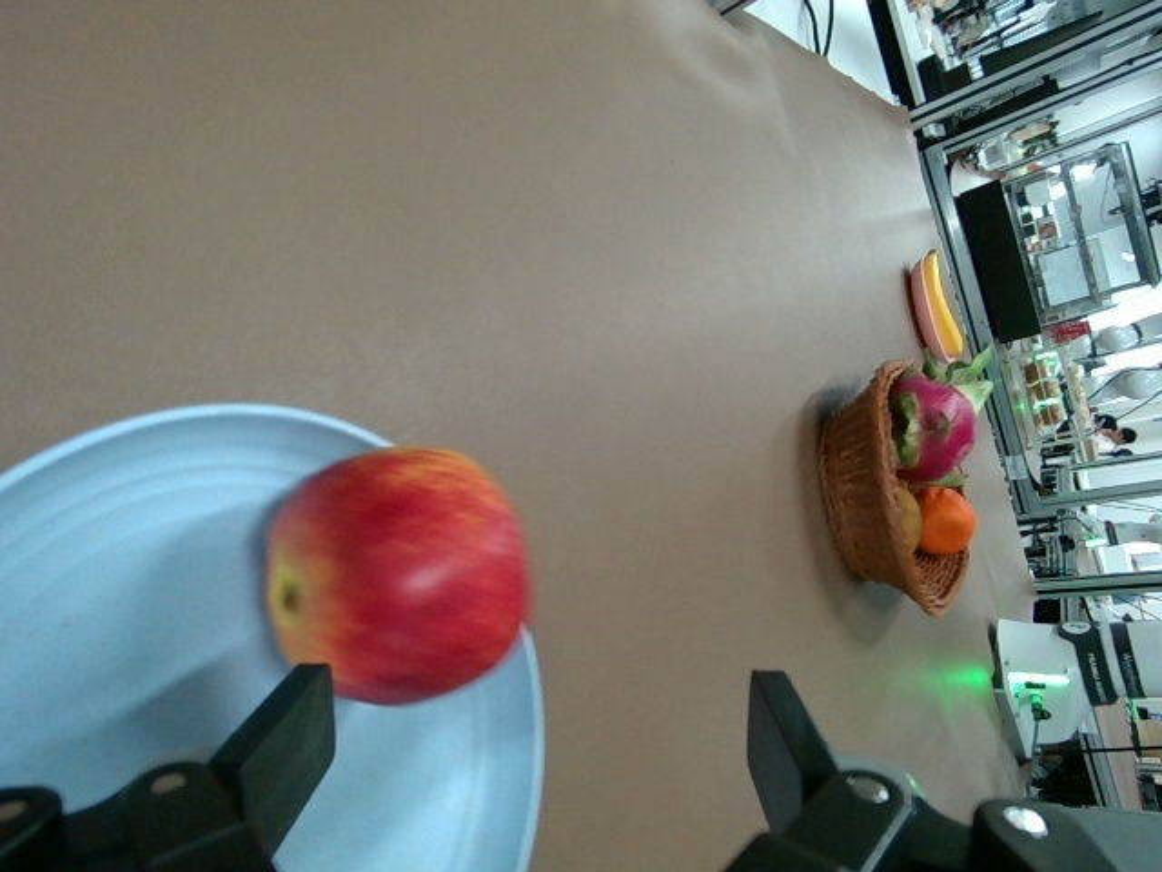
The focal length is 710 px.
Estimate the apple's real width, not how big it looks in the image. In cm, please.
=> 7
What distance separates the blue plate from the camera? In cm, please.
=> 18
